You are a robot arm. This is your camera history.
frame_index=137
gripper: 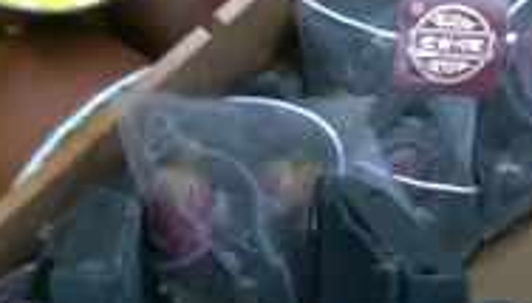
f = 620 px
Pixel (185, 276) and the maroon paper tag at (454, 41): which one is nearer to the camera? pixel (185, 276)
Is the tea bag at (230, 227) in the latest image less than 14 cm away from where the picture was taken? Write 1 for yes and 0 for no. 1
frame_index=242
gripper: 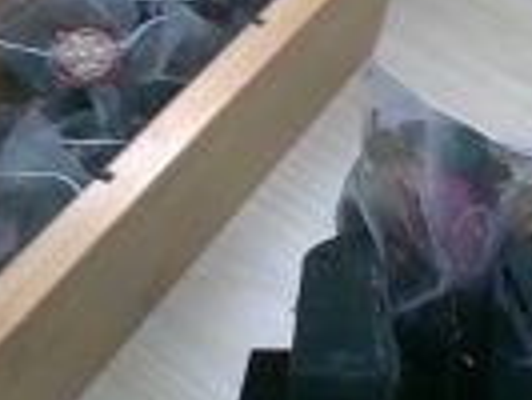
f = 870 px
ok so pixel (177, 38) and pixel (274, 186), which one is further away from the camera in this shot pixel (274, 186)
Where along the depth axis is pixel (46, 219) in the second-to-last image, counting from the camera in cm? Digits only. 8.7
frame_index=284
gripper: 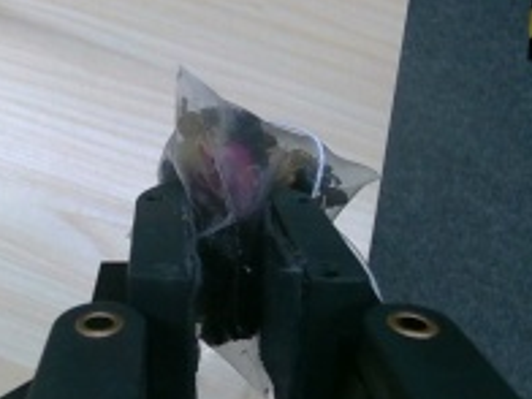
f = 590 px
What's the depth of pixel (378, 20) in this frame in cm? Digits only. 37.3
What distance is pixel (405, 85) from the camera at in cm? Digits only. 124.9
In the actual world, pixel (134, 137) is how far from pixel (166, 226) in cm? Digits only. 21.3
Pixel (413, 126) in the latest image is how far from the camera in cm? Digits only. 120.5
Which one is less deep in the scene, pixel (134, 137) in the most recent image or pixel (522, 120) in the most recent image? pixel (134, 137) in the most recent image
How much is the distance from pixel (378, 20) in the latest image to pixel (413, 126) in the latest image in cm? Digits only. 85.9
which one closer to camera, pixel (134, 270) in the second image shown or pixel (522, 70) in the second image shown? pixel (134, 270) in the second image shown
